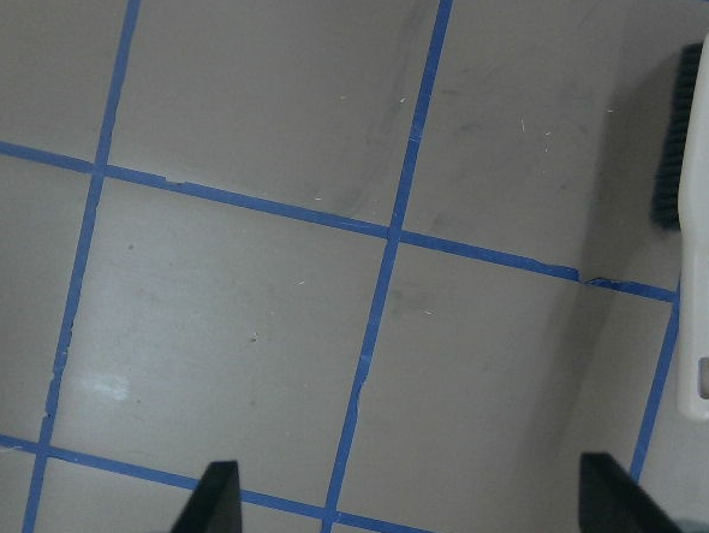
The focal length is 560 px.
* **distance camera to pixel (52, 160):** 45 cm
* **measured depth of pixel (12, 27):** 45 cm
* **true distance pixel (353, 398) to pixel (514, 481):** 15 cm
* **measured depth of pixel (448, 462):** 46 cm
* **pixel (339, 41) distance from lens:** 44 cm
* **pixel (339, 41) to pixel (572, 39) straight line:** 18 cm
